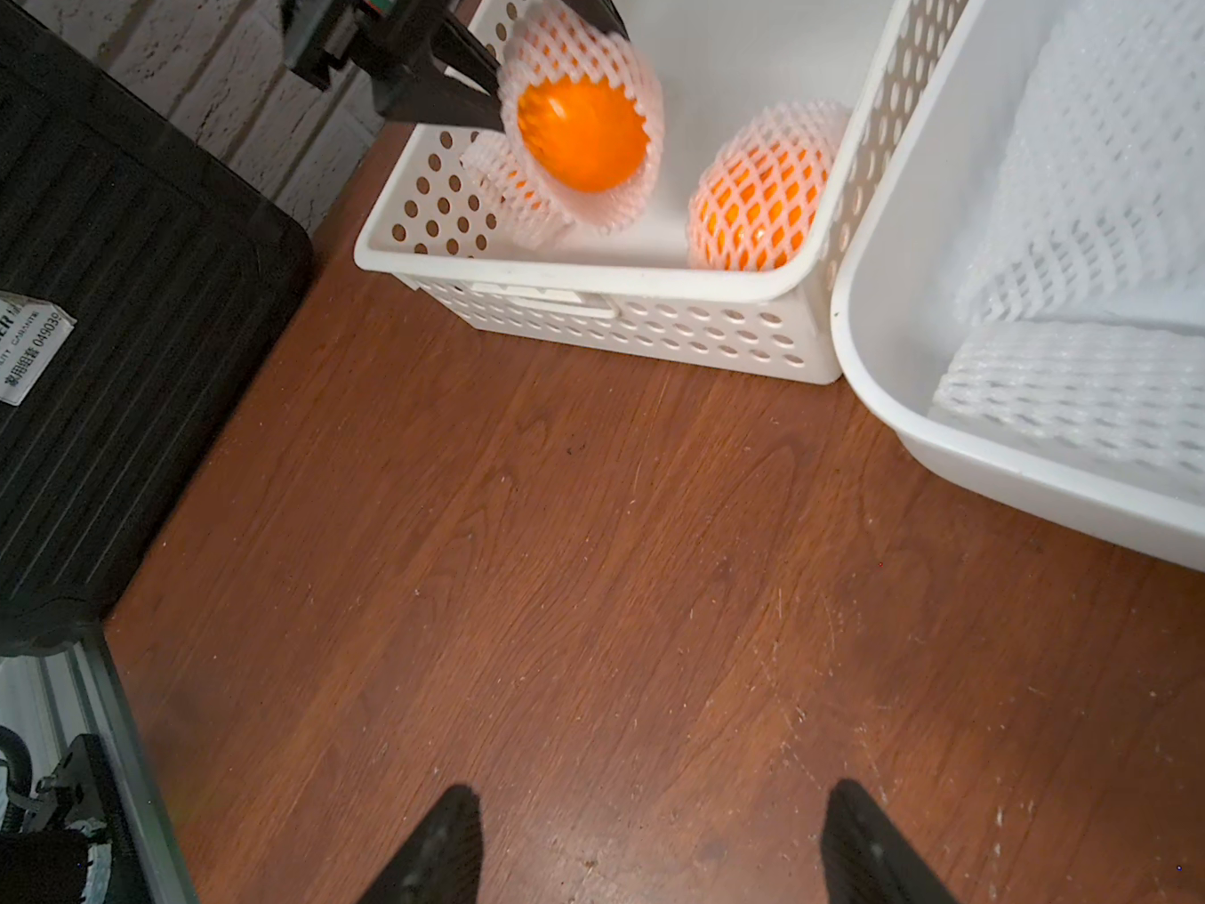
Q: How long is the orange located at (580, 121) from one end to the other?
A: approximately 5.1 centimetres
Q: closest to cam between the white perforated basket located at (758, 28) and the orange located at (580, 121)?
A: the orange
